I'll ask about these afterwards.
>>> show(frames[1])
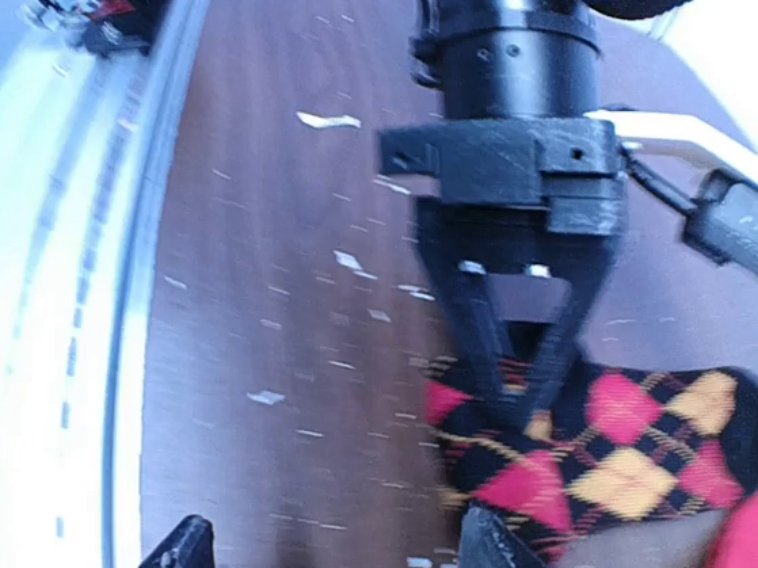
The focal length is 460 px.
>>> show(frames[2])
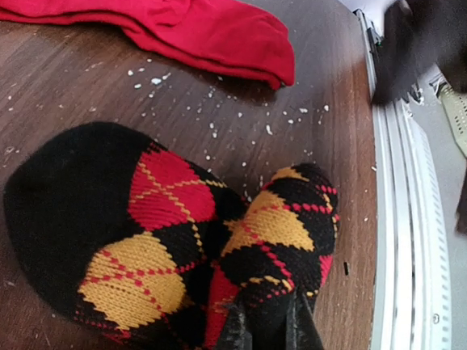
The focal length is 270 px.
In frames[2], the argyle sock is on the left.
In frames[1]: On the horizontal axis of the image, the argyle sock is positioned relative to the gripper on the right.
